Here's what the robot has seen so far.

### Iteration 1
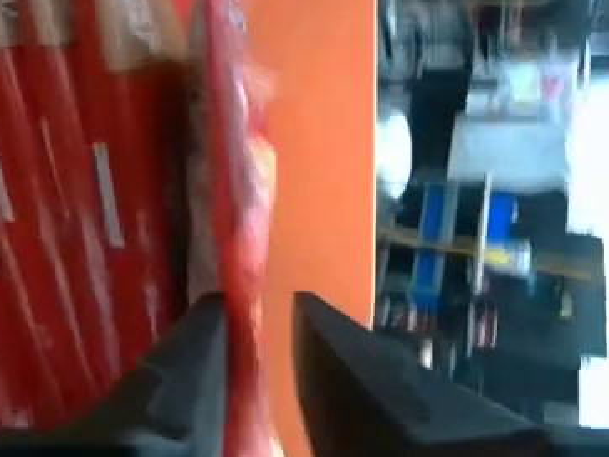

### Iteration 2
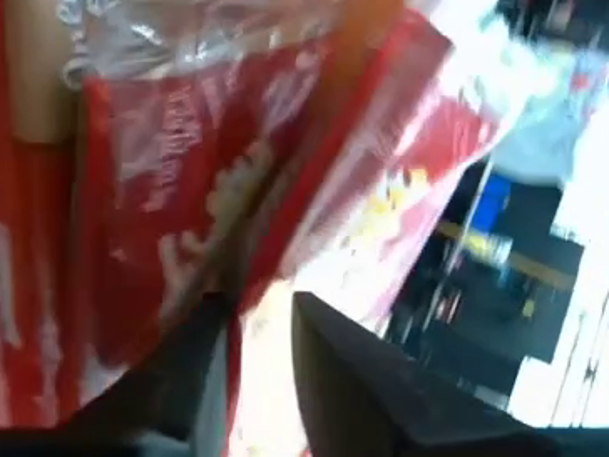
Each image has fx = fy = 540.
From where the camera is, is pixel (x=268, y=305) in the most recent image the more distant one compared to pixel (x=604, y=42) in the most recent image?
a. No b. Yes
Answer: a
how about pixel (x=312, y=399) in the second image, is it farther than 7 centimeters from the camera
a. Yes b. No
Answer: a
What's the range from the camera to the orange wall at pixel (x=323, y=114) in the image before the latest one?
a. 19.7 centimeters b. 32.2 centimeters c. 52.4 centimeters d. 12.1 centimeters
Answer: a
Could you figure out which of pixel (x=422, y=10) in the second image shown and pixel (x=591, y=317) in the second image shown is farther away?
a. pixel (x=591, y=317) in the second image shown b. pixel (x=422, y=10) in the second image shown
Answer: a
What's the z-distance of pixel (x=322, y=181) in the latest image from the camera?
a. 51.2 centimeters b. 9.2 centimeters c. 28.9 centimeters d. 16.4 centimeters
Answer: b
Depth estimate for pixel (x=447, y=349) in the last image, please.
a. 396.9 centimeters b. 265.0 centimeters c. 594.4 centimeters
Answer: b
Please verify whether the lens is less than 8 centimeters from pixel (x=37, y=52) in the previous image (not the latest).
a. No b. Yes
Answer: a
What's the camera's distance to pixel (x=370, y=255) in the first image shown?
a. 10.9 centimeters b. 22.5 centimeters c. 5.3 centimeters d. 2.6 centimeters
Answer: b
